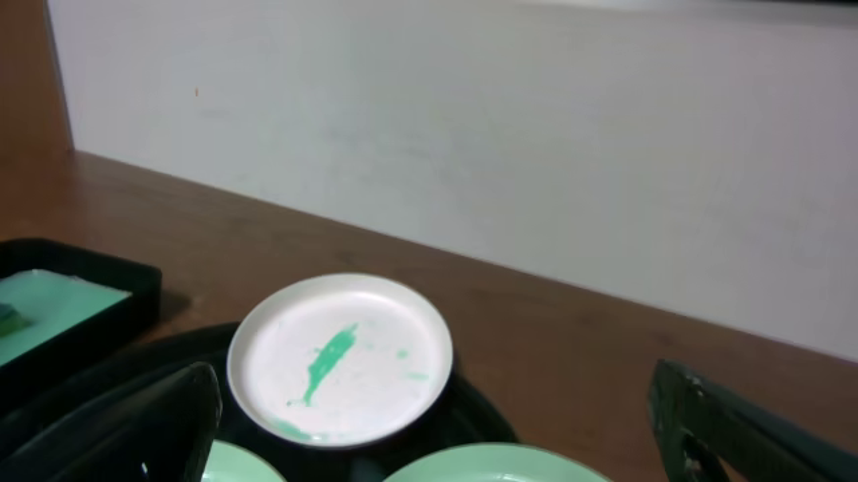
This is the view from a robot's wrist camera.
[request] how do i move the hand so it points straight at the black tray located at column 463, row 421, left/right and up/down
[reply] Right: 2.9cm and down: 20.0cm
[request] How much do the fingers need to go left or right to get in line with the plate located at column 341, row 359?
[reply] Left: 7.3cm
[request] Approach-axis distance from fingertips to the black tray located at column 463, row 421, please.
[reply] 17.9cm
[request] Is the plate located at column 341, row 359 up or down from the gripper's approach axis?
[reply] Down
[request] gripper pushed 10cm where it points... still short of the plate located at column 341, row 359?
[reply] Yes
